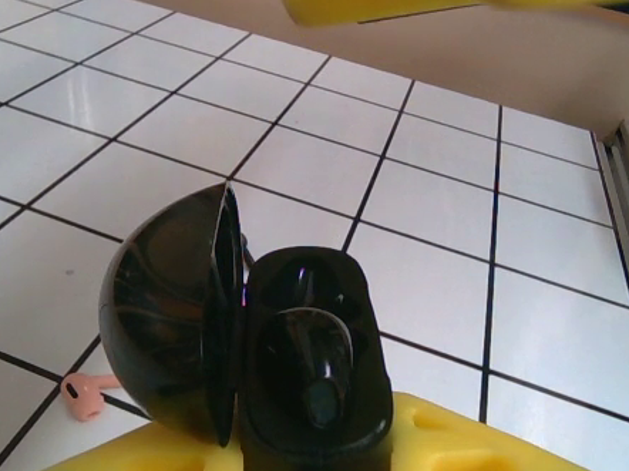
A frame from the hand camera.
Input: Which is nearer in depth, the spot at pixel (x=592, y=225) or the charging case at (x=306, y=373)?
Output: charging case at (x=306, y=373)
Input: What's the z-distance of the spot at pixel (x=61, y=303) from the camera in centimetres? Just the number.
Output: 30.3
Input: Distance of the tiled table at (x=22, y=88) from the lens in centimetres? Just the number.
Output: 46.9
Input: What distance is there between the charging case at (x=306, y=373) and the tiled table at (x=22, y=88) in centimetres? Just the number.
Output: 49.3
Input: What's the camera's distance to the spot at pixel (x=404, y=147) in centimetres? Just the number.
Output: 50.9
